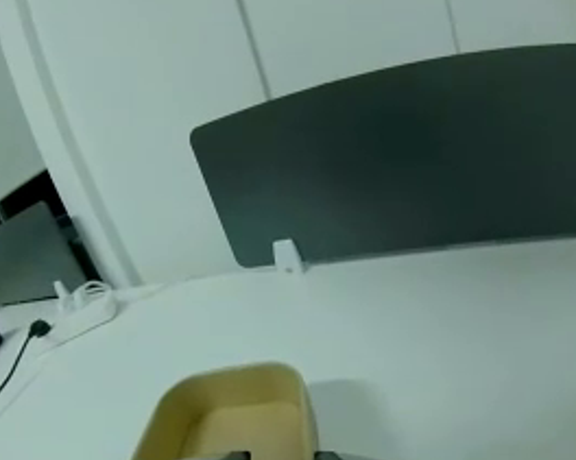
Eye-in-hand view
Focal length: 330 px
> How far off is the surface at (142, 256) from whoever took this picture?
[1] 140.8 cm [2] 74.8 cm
2
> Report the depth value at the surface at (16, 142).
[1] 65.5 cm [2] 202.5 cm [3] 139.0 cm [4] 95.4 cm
4
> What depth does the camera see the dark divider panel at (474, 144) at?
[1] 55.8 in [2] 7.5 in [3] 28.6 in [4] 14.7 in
4
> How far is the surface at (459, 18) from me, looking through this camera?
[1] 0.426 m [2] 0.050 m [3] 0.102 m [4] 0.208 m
1
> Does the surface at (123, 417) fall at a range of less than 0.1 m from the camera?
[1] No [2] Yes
1
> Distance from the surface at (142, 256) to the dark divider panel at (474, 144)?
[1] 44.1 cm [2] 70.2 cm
2
